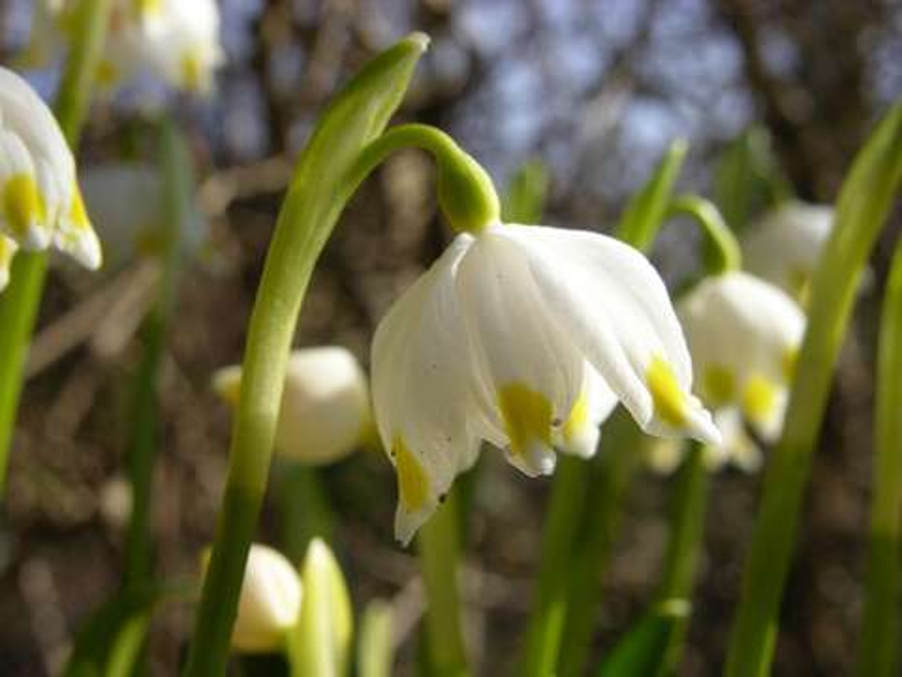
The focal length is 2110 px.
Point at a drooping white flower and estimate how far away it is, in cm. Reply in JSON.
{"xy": [523, 356], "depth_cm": 16.3}
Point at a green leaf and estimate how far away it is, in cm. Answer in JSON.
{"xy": [653, 200], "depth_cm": 20.4}
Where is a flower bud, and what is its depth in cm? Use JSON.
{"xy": [314, 405], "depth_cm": 22.0}
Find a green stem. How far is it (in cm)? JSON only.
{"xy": [155, 354], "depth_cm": 24.8}
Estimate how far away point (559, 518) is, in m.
0.224
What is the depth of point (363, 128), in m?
0.166
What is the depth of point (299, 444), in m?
0.221
